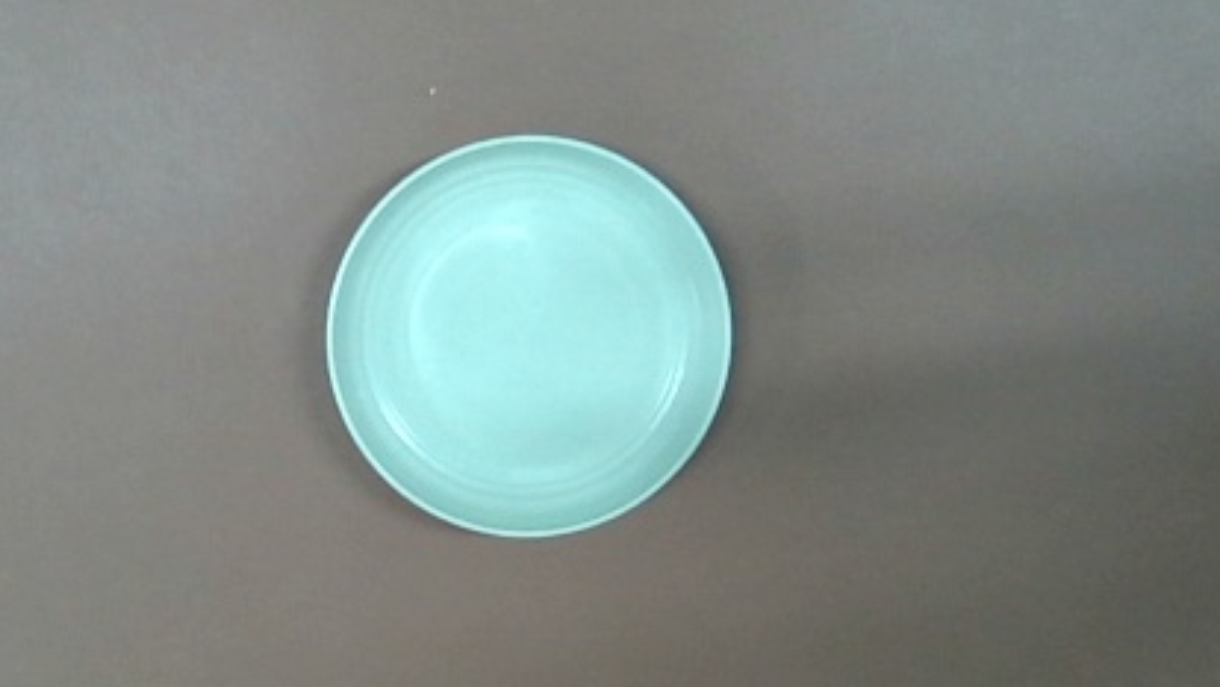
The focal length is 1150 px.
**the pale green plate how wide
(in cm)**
18.1

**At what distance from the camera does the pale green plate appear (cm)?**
53.2

